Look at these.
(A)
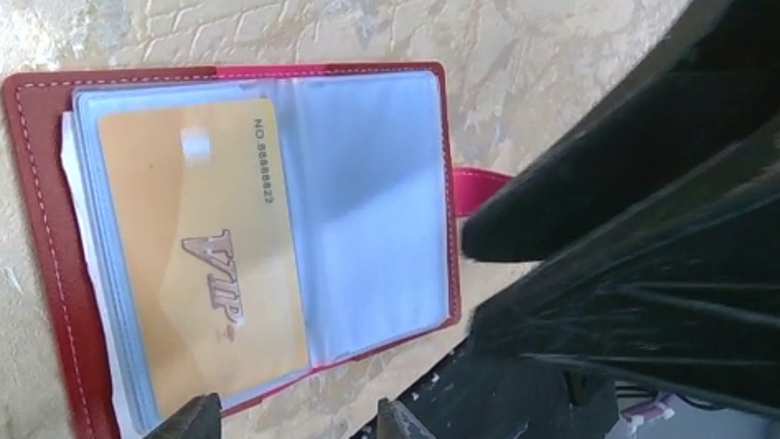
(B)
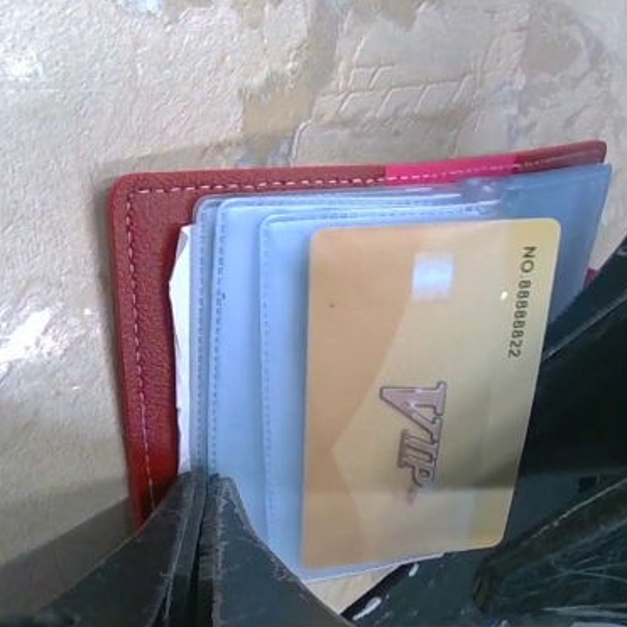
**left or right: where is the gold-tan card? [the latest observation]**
right

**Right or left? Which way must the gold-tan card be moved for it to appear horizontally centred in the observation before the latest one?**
right

